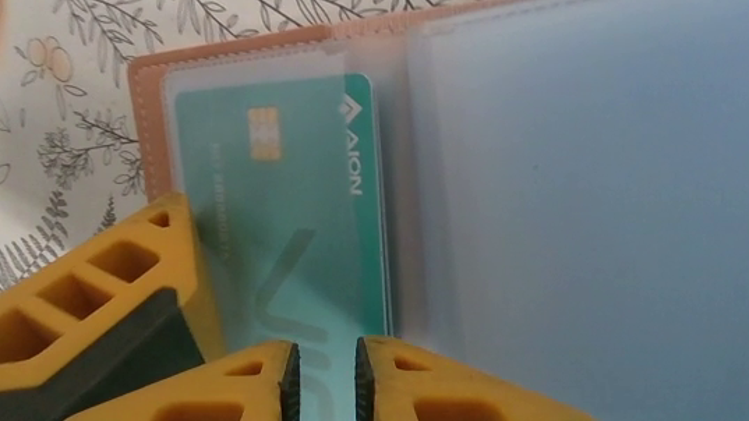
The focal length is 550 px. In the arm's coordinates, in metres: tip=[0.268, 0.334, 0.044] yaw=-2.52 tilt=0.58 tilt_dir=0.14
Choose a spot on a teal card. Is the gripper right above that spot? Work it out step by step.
Teal card: pixel (296, 223)
Going straight down, the gripper lands at: (376, 319)
Error right in the picture ~ -0.019 m
Error up in the picture ~ 0.017 m
Picture right, in the arm's axes = (cos(yaw), sin(yaw)) = (cos(-2.52), sin(-2.52)) = (-0.813, -0.582)
Picture up, in the arm's axes = (-sin(yaw), cos(yaw)) = (0.582, -0.813)
Move = error right * picture right + error up * picture up = -0.019 * (-0.813, -0.582) + 0.017 * (0.582, -0.813) = (0.025, -0.003) m
Goal = tip + move = (0.268, 0.334) + (0.025, -0.003) = (0.293, 0.331) m
Length of the move = sqrt(0.025**2 + (-0.003)**2) = 0.025 m
Lined up (within 0.02 m)? 0.025 >= 0.02, so no
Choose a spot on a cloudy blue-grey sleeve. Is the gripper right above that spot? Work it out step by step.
Cloudy blue-grey sleeve: pixel (615, 237)
Going straight down, the gripper lands at: (376, 319)
Error right in the picture ~ 0.041 m
Error up in the picture ~ 0.022 m
Picture right, in the arm's axes = (cos(yaw), sin(yaw)) = (cos(-2.52), sin(-2.52)) = (-0.813, -0.582)
Picture up, in the arm's axes = (-sin(yaw), cos(yaw)) = (0.582, -0.813)
Move = error right * picture right + error up * picture up = 0.041 * (-0.813, -0.582) + 0.022 * (0.582, -0.813) = (-0.021, -0.042) m
Goal = tip + move = (0.268, 0.334) + (-0.021, -0.042) = (0.247, 0.292) m
Length of the move = sqrt((-0.021)**2 + (-0.042)**2) = 0.047 m
Lined up (within 0.02 m)? 0.047 >= 0.02, so no
